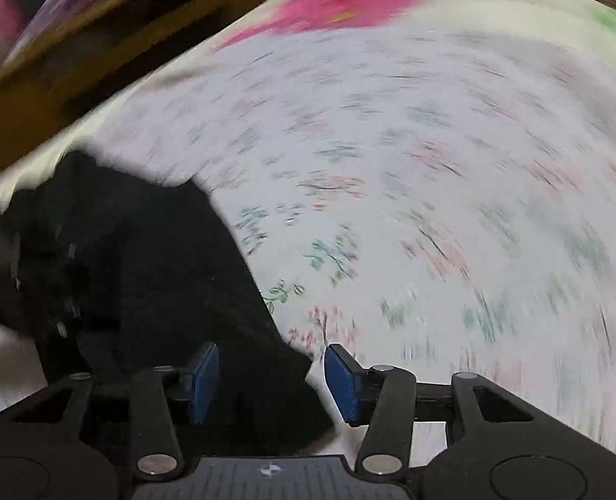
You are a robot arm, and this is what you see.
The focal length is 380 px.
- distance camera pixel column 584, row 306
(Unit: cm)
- 21.4cm.
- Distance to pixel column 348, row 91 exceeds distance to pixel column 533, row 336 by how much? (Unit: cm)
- 20.2cm.
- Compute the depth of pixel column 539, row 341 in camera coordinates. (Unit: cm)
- 21.0cm.
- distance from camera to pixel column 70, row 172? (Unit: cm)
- 46.2cm.
